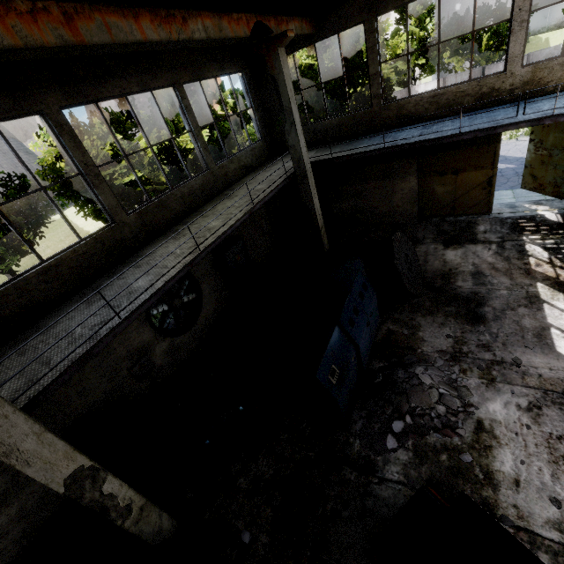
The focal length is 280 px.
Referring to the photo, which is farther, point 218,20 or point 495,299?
point 495,299

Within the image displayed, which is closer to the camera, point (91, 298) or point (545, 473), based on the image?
point (545, 473)

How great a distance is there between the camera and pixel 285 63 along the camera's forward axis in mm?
8586

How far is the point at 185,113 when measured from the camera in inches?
361

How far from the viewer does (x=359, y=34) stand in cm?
1573

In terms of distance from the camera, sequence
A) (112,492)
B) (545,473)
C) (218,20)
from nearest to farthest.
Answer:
(112,492) < (545,473) < (218,20)

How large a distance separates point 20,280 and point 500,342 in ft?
36.0

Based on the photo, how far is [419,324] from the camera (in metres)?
8.17

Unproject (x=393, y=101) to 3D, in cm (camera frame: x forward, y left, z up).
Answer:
(1061, -419, 678)

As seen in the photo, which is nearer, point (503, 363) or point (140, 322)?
point (503, 363)

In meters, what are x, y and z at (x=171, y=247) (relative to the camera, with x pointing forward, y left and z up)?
(7.43, 2.91, 0.92)

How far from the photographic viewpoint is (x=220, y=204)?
31.1 ft

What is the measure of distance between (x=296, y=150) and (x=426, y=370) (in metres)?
7.90

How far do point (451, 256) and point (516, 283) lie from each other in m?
2.22

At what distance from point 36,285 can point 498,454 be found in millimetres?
9781

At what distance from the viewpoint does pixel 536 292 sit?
793 centimetres

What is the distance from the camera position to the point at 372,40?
32.0ft

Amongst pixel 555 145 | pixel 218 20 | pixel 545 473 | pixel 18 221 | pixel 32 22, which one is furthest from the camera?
pixel 18 221

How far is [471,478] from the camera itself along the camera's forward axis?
5090mm

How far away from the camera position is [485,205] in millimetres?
11633

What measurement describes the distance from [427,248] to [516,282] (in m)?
3.24

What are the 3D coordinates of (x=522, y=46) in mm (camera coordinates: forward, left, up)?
(8414, -7165, 7034)

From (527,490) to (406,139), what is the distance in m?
9.41
